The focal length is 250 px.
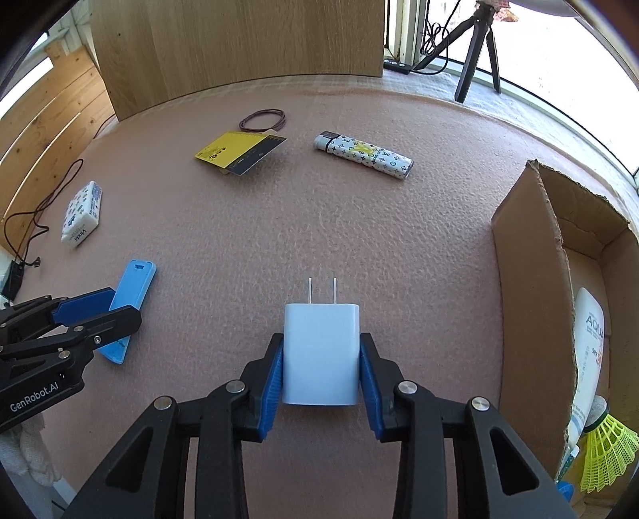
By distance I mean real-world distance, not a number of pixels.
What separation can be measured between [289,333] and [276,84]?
348mm

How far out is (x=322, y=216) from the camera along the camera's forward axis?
160mm

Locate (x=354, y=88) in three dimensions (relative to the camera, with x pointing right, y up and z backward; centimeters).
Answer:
(4.1, 23.4, -23.8)

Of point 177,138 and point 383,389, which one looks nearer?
point 383,389

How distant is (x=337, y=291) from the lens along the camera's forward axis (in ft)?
0.45

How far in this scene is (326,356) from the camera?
10.1 centimetres

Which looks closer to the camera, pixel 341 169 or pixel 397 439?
pixel 397 439

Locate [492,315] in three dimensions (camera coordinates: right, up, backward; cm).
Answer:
(10.7, -2.4, -12.5)

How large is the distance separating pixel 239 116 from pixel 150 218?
6.12 inches

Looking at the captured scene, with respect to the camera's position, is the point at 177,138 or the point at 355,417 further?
the point at 177,138

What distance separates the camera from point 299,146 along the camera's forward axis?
0.636 feet

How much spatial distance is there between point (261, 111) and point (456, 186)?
21.6cm

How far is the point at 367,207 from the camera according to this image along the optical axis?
16.1 cm

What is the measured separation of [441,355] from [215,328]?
0.426 feet

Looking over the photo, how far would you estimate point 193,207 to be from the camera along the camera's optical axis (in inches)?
6.86

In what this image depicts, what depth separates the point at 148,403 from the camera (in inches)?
4.50

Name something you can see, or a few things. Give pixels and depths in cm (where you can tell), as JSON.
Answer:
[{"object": "yellow shuttlecock", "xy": [607, 446]}, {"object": "stand", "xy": [135, 279], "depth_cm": 14.2}, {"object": "sunscreen tube", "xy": [589, 339]}, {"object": "white plug charger", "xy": [321, 351], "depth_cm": 10.2}, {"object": "open cardboard box", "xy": [526, 279], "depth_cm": 10.0}]

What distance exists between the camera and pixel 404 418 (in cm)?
6.5
